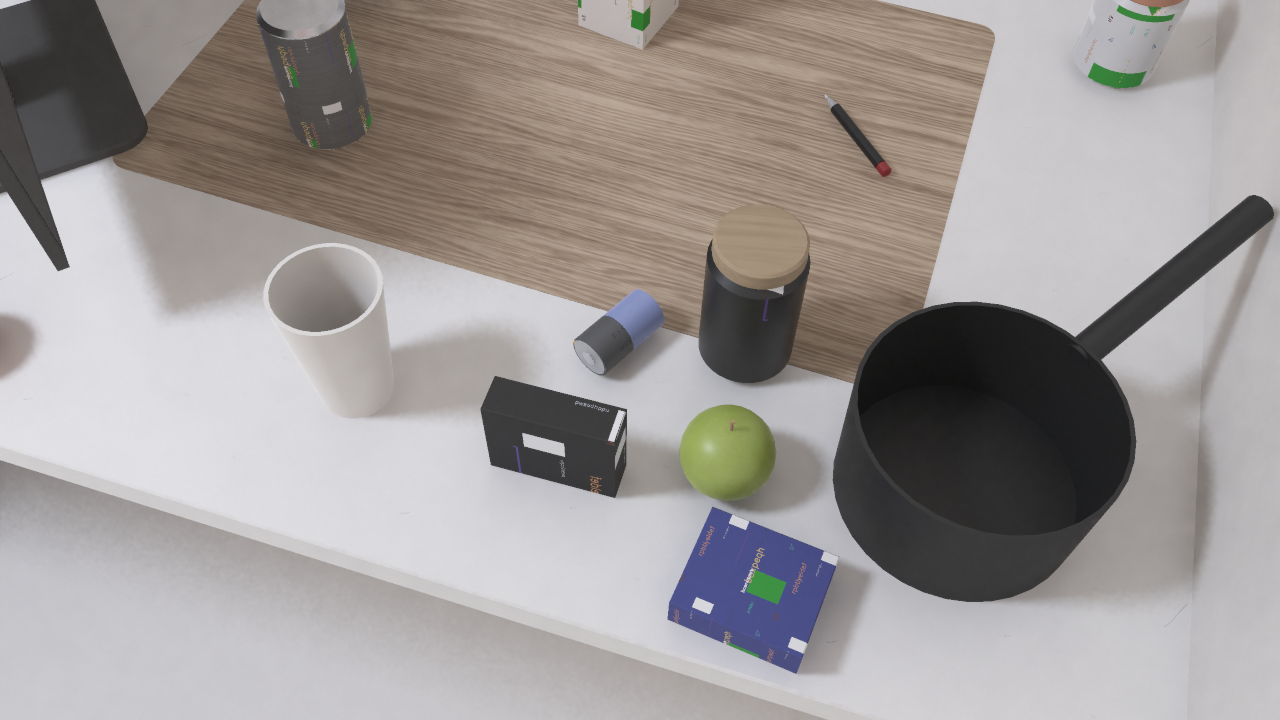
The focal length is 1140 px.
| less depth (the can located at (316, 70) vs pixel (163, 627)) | The can located at (316, 70). |
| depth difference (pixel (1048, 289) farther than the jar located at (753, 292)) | 0.141 m. |
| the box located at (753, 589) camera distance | 0.696 m. |
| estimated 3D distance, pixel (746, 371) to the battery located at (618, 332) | 0.094 m. |
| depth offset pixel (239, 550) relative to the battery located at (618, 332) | 0.738 m. |
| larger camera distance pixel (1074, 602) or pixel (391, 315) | Pixel (391, 315). |
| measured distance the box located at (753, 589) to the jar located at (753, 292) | 0.186 m. |
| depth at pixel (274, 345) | 0.828 m. |
